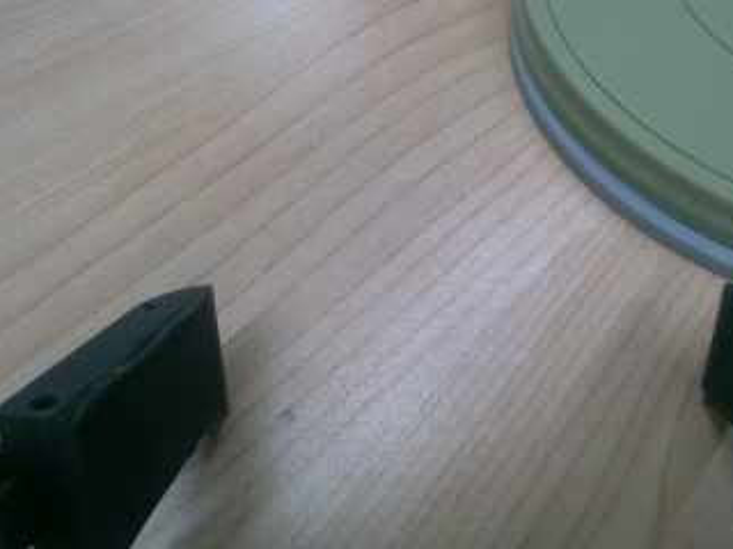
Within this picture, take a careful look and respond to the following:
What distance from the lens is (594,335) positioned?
0.320ft

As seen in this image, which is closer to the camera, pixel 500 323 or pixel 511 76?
pixel 500 323

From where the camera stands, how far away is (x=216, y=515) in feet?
0.294

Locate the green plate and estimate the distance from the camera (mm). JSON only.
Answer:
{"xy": [727, 126], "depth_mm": 103}

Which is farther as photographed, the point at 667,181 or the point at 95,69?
the point at 95,69

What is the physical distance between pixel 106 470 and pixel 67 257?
0.071 meters

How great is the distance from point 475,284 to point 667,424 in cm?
4.5

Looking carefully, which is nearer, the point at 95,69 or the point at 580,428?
the point at 580,428

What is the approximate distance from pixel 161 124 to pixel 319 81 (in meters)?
0.042

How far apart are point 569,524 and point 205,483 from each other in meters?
0.065

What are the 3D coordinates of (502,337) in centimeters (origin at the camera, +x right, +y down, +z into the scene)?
(2.8, 1.3, 9.9)

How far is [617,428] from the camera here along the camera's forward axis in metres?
0.089

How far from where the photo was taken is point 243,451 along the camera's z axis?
3.70 inches

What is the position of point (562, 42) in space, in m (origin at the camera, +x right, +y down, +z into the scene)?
(0.048, -0.057, 0.118)

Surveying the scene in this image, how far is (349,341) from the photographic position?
10.2 centimetres

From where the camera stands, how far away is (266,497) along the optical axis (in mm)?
90

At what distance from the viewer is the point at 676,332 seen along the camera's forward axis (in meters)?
0.096

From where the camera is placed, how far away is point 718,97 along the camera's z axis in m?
0.107
